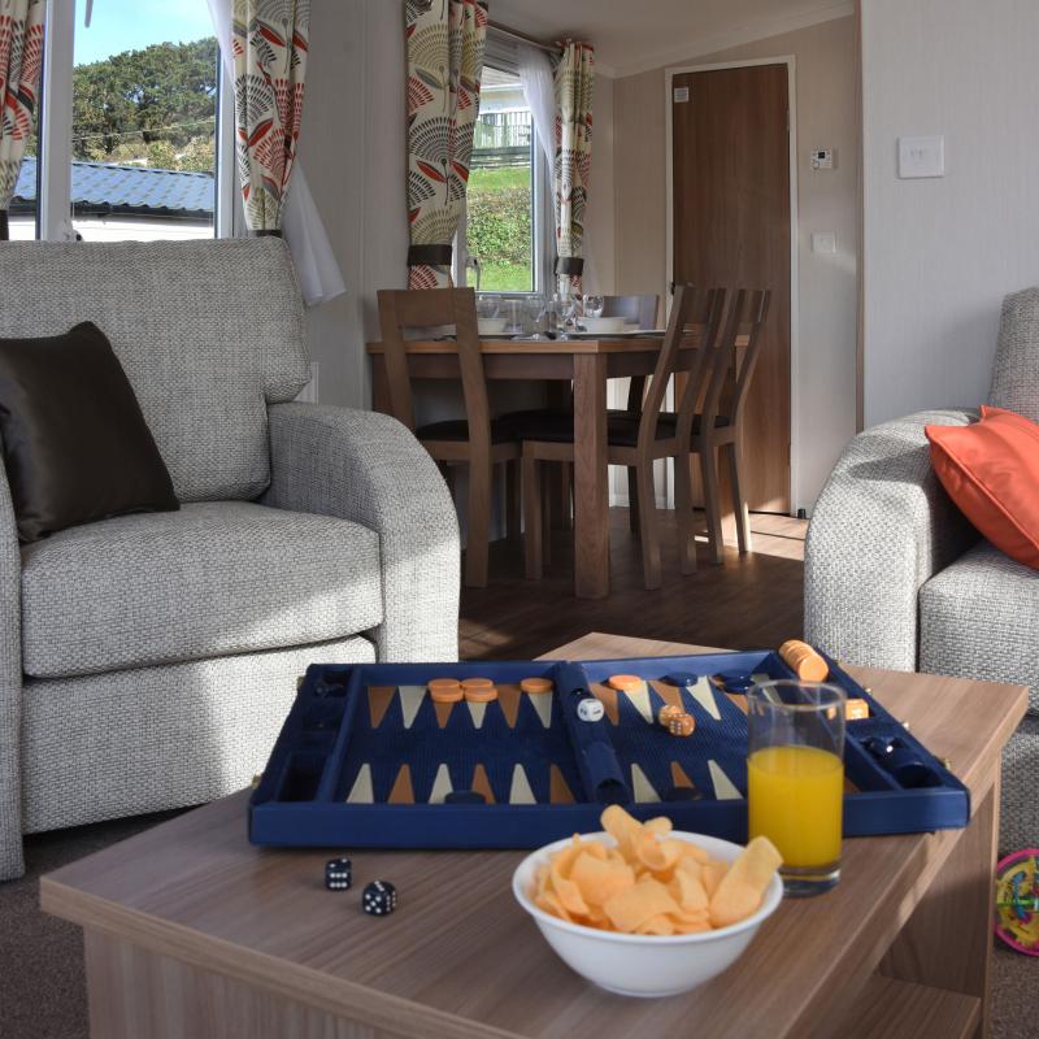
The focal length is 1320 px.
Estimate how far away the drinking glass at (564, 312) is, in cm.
476.6
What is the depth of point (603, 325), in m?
4.738
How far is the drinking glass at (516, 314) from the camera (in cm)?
470.3
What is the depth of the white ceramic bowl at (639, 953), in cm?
81.0
